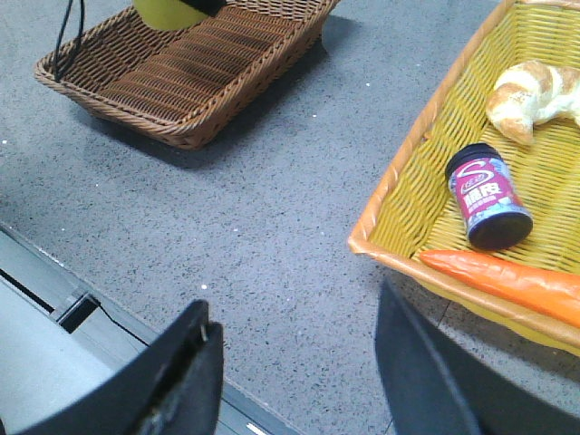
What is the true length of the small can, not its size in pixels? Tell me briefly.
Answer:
Around 8.8 cm, longest side.
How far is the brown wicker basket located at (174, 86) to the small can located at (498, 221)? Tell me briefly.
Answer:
approx 40.2 cm
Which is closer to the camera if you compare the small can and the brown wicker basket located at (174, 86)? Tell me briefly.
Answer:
Looks like the small can.
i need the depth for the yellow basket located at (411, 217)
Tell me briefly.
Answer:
36.2 cm or so.
